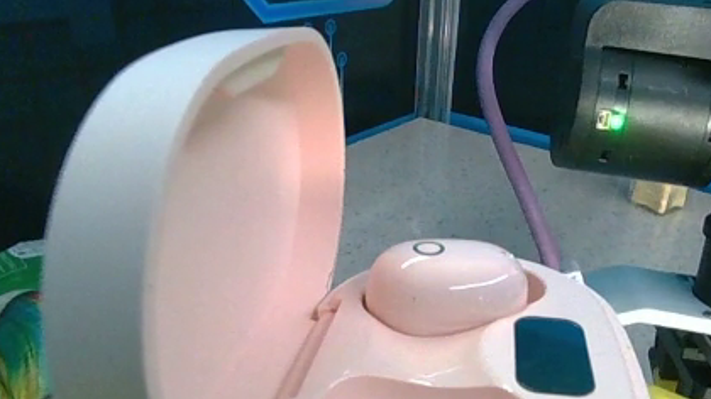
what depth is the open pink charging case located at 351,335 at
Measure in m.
0.078
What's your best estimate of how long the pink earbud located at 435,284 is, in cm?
2.1
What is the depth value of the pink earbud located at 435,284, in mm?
80
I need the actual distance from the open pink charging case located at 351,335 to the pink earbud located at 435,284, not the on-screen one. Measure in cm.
1.2
